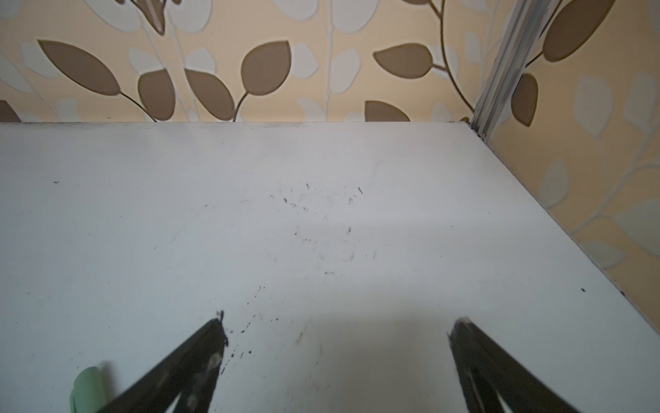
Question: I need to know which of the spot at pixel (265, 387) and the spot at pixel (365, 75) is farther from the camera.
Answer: Of the spot at pixel (265, 387) and the spot at pixel (365, 75), the more distant from the viewpoint is the spot at pixel (365, 75).

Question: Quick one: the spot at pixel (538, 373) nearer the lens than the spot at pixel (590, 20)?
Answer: yes

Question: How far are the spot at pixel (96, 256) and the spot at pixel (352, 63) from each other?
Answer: The estimated distance from the spot at pixel (352, 63) to the spot at pixel (96, 256) is 17.2 inches.

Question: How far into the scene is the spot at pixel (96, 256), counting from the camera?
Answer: The spot at pixel (96, 256) has a depth from the camera of 9.2 inches.

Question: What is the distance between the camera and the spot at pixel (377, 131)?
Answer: The spot at pixel (377, 131) has a depth from the camera of 17.0 inches.

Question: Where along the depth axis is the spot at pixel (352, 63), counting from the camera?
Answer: Looking through the camera, the spot at pixel (352, 63) is about 16.6 inches away.

